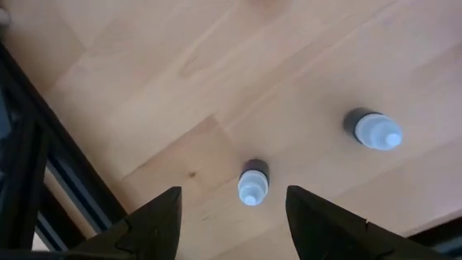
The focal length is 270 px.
How far forward, along the gripper's axis, is the small bottle near 252,183 from the tips of the jaws?
[A] 0.049 m
[B] 0.032 m
[C] 0.073 m
[D] 0.109 m

A

does the gripper need to shift right to line up with the small bottle near 252,183
[A] No
[B] Yes

B

